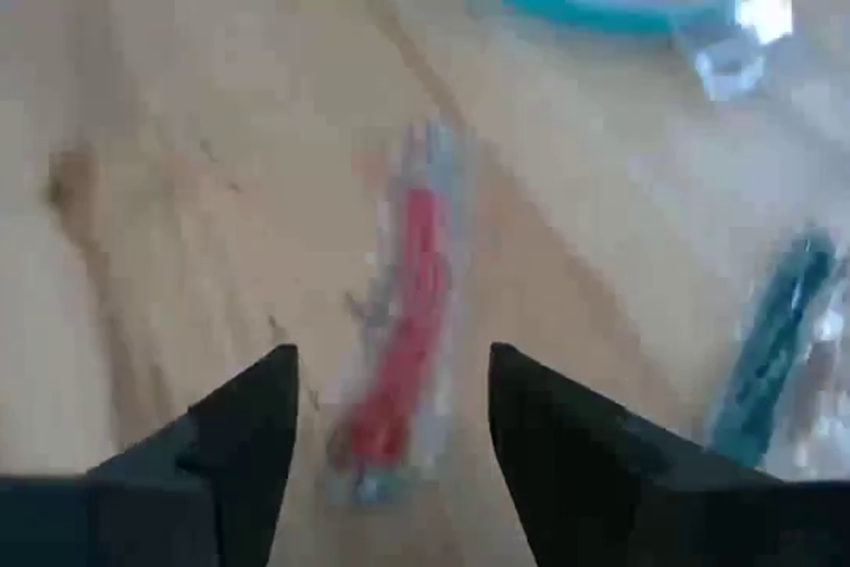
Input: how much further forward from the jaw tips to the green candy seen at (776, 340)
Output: 0.027m ahead.
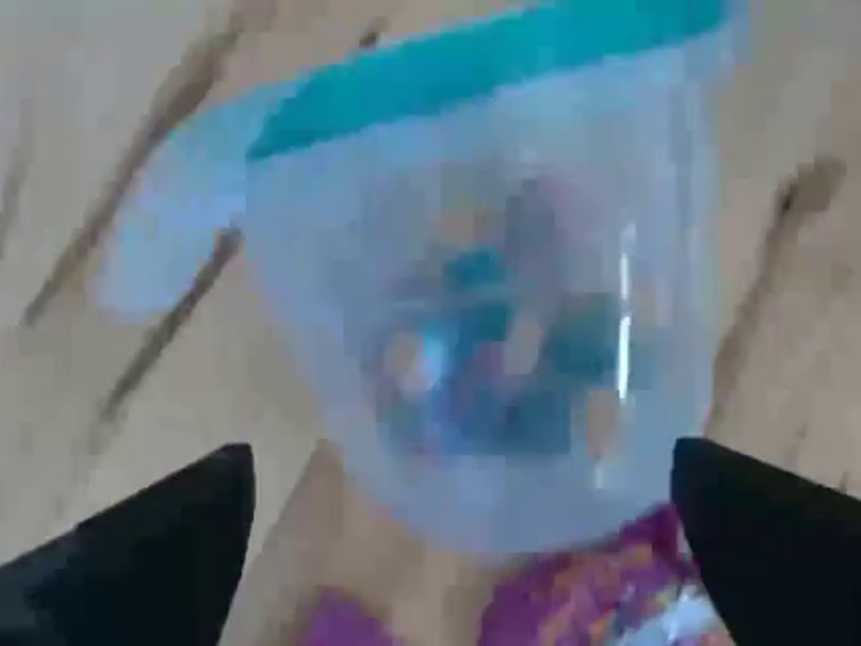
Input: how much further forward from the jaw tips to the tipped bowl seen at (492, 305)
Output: 0.076m ahead.
